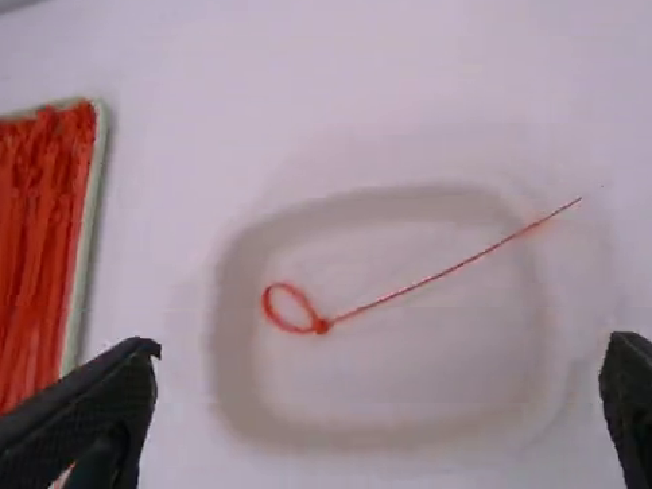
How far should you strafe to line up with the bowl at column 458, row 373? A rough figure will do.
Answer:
Right 0.04 m.
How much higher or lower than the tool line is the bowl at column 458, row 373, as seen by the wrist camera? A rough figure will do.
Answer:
Down 0.15 m.
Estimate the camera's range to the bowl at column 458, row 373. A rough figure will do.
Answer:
Approximately 0.28 m.
